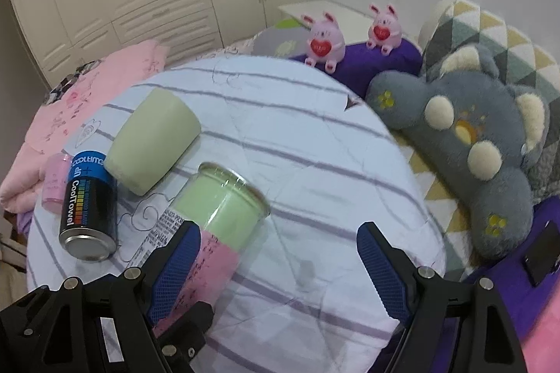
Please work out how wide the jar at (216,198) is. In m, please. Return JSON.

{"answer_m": 0.056}

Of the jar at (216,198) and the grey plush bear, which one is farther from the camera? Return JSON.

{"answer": "grey plush bear"}

